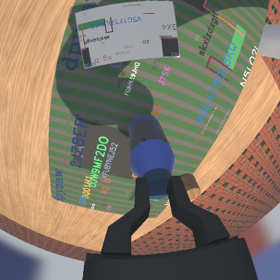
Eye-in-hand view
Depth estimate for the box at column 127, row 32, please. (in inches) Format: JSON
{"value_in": 3.9}
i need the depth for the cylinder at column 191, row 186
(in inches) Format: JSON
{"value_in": 10.2}
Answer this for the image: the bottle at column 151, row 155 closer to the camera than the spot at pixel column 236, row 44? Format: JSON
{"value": true}
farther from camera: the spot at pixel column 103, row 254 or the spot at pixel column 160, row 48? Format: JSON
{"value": "spot at pixel column 160, row 48"}
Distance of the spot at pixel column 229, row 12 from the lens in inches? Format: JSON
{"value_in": 5.2}
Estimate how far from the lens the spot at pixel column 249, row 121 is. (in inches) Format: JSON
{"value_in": 9.2}
